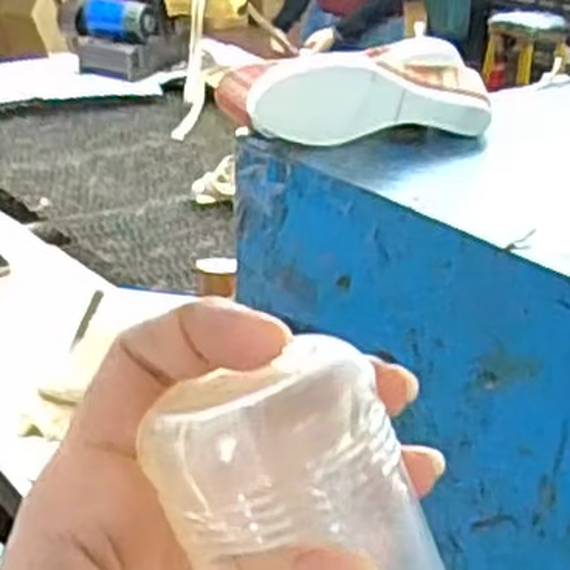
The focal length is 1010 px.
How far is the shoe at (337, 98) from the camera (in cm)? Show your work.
Edge pixels: (217, 102), (484, 86)
True span across the line of sight ≈ 24.0 cm
Span in the image = sqrt((484 - 217)^2 + (102 - 86)^2) = 267 px
Distance from the camera = focal length * true span / span in the image = 1010 * 24.0 / 267 = 90.8 cm
